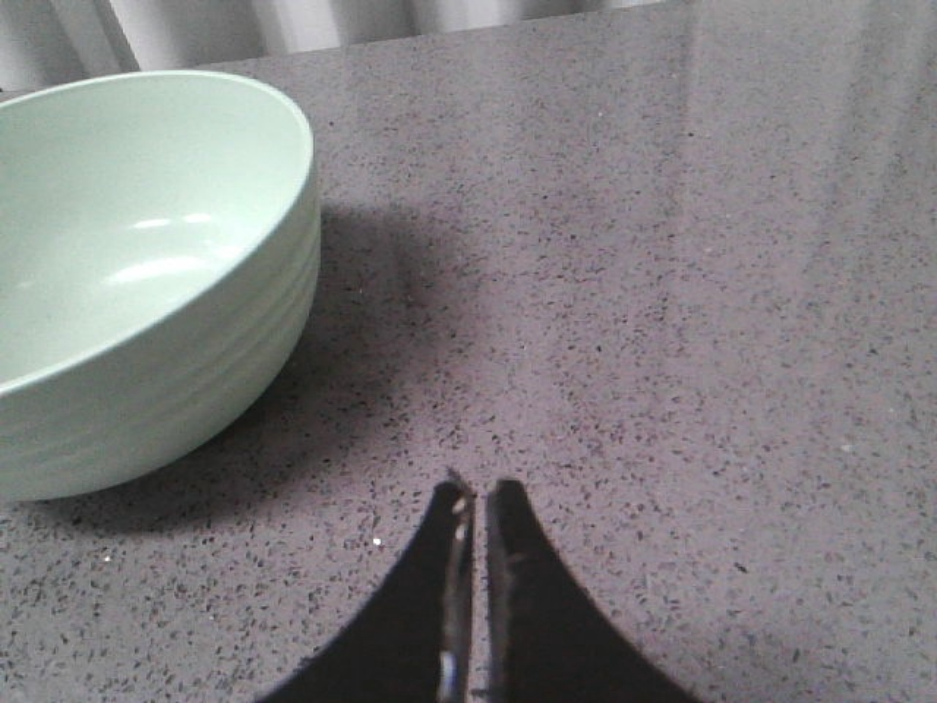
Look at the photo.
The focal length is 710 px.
Q1. Work out how much the end effector should move sideways and vertically to point at the bowl at (161, 198).
1. right: 14.3 cm, up: 1.3 cm 2. left: 14.3 cm, up: 1.3 cm
A1. 2.

Q2. How far forward along the gripper's pointing direction does the bowl at (161, 198) sit relative to the gripper's fingertips?
1. 10.5 cm 2. 24.2 cm 3. 15.9 cm 4. 36.8 cm
A2. 2.

